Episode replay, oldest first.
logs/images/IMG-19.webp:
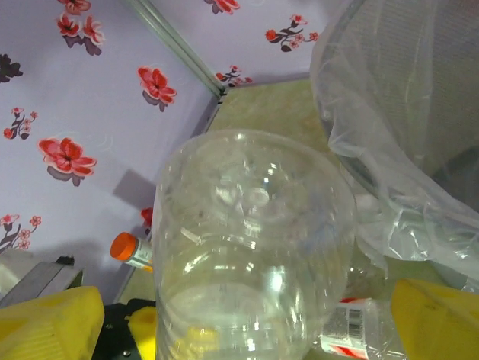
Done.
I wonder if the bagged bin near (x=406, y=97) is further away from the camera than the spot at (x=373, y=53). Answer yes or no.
Yes

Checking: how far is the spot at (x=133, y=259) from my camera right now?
0.556 m

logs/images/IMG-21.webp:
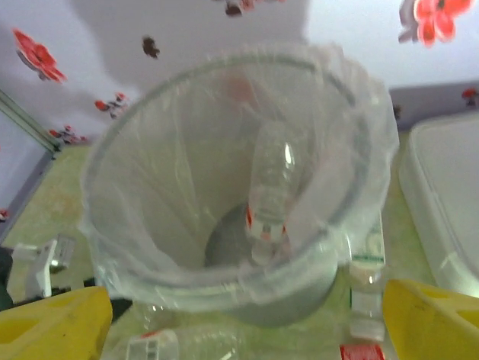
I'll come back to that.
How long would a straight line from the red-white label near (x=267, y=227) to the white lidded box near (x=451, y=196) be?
0.237 m

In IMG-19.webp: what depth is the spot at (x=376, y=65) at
0.237 m

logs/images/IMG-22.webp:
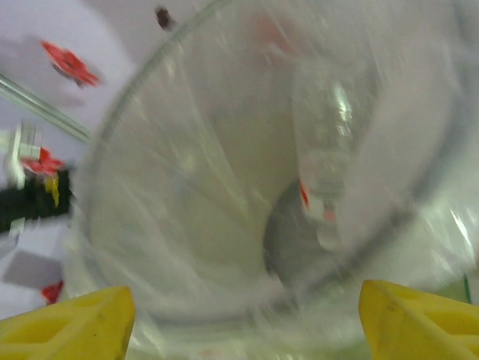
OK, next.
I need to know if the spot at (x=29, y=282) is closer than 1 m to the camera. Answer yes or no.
Yes

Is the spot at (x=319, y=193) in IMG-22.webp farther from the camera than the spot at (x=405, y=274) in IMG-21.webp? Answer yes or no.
No

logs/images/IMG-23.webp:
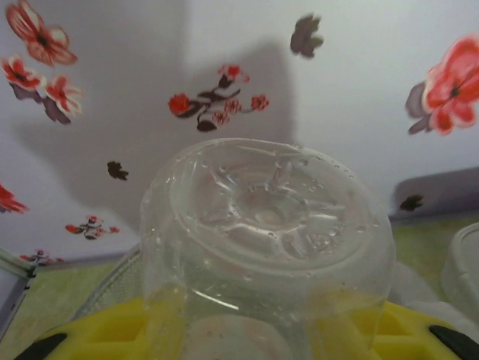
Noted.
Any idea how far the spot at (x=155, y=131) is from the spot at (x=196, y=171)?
0.297 m

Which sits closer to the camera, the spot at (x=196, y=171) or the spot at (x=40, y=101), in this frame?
The spot at (x=196, y=171)

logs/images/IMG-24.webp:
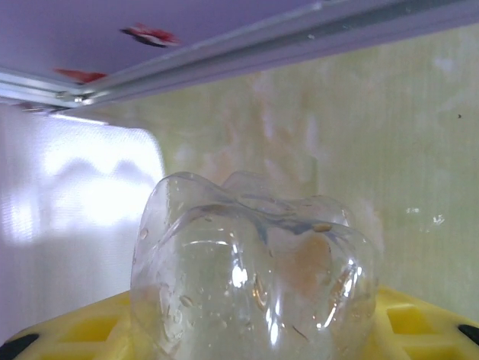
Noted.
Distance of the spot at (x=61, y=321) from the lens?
0.068 m

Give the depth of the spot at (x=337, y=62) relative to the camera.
0.131 m

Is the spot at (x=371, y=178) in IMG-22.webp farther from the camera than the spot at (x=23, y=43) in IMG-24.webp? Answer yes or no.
No

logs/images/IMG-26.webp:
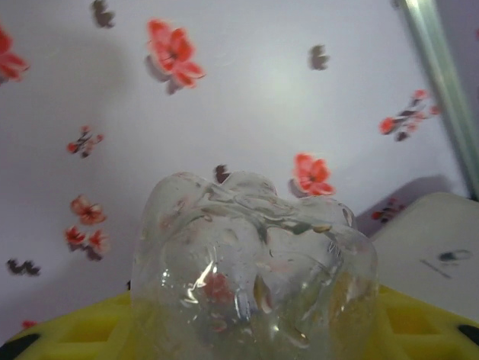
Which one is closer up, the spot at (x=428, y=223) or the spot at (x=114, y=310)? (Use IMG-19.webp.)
The spot at (x=428, y=223)

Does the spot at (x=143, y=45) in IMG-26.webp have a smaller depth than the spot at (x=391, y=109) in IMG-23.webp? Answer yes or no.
No

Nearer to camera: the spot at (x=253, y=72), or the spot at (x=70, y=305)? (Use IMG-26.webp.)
The spot at (x=253, y=72)

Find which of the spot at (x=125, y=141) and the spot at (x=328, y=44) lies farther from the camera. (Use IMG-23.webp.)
The spot at (x=125, y=141)

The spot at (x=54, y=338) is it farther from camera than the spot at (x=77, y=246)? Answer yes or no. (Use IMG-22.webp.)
No

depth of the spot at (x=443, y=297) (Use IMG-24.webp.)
0.106 m

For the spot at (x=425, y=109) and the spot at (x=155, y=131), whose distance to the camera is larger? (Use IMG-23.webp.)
The spot at (x=155, y=131)

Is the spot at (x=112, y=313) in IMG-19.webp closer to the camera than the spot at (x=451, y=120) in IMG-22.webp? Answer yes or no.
No

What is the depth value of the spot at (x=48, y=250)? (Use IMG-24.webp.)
0.147 m

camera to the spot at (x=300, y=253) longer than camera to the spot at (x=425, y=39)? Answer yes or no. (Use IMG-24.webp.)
No

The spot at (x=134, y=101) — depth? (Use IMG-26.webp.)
0.516 m

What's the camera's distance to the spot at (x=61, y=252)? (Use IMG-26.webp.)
0.617 m

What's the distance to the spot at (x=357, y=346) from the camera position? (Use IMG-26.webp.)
0.059 m

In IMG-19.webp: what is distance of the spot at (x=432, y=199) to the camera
0.123 m

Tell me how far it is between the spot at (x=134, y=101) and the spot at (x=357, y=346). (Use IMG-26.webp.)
0.530 m

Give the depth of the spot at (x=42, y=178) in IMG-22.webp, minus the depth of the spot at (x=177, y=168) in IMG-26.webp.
-0.206 m

